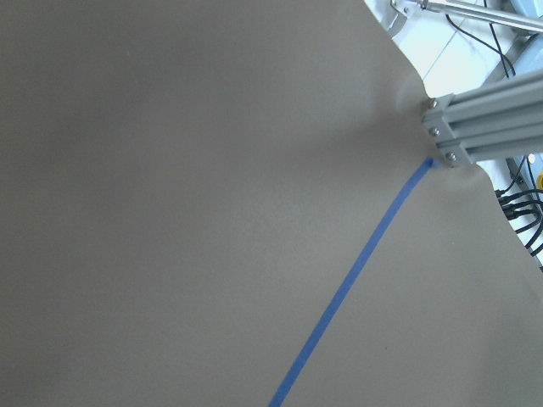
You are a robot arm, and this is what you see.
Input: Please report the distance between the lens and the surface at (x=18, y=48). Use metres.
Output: It's 0.221m away.
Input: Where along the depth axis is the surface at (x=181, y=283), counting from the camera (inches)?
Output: Its depth is about 10.4in.
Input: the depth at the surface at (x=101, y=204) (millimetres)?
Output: I'd estimate 241mm.
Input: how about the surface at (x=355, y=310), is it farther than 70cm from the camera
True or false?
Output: false
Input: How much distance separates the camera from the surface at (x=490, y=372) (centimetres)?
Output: 42.9cm or so.
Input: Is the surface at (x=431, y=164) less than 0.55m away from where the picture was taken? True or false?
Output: true
